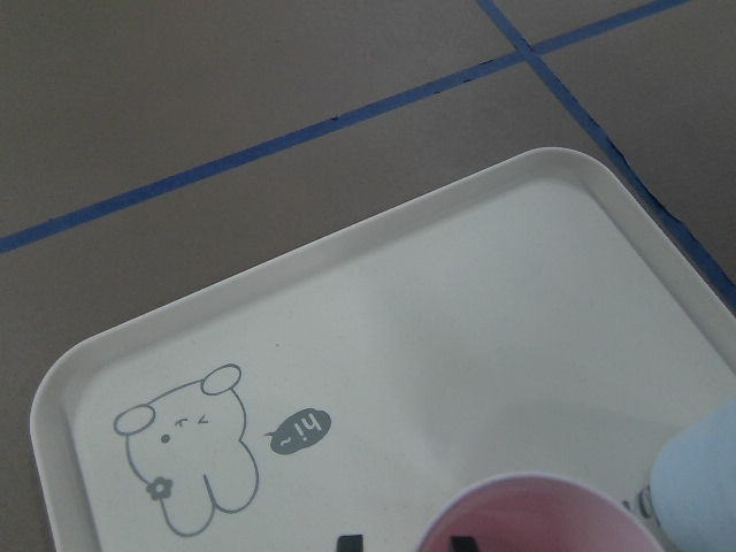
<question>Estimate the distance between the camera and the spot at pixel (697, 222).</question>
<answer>0.288 m</answer>
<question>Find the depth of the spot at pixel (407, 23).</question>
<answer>0.355 m</answer>
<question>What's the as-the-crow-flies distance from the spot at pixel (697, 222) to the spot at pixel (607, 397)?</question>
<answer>0.117 m</answer>
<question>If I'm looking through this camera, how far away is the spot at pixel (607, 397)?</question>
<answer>0.246 m</answer>
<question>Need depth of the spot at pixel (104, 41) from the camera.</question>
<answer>0.348 m</answer>
